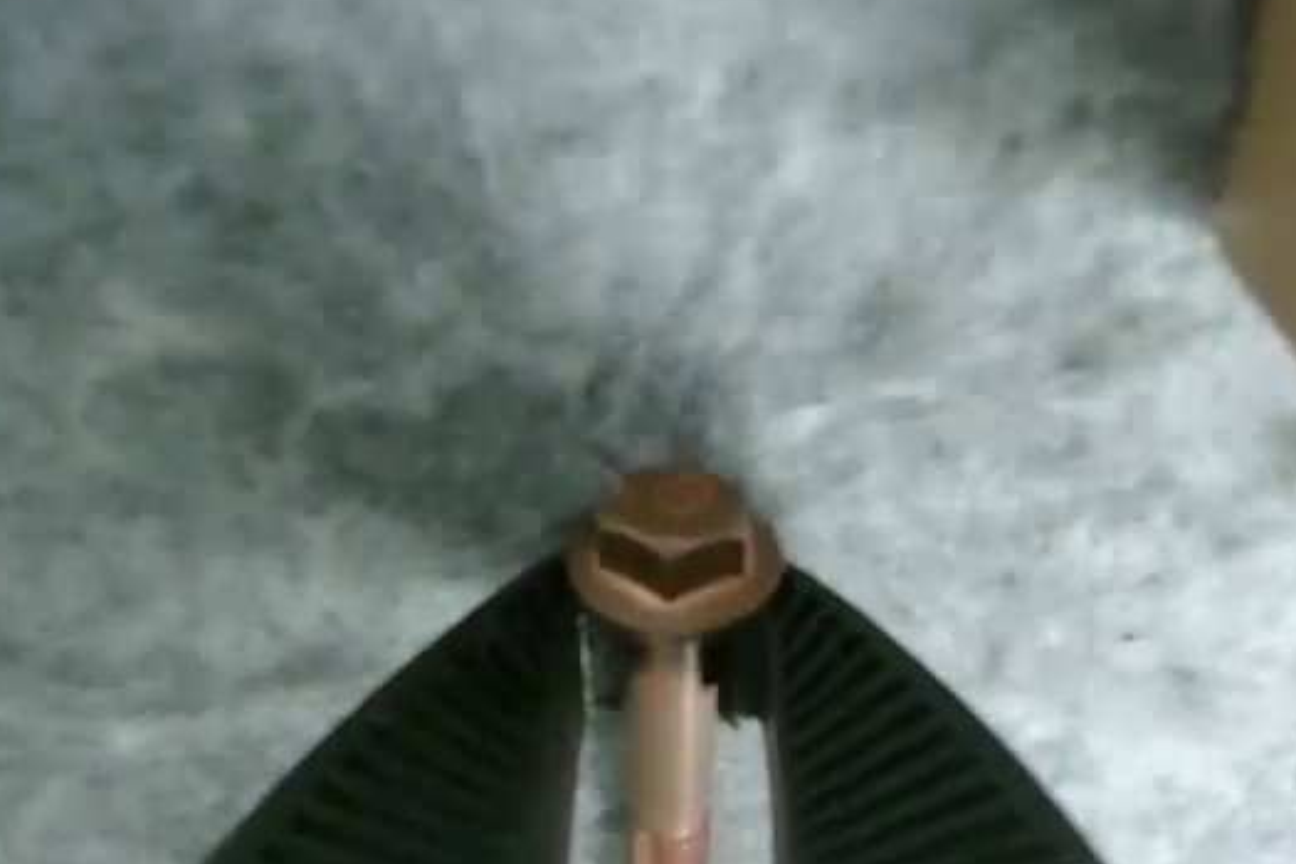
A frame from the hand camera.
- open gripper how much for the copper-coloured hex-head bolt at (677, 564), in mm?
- 17 millimeters
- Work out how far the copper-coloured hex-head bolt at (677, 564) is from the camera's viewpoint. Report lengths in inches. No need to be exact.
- 4 inches
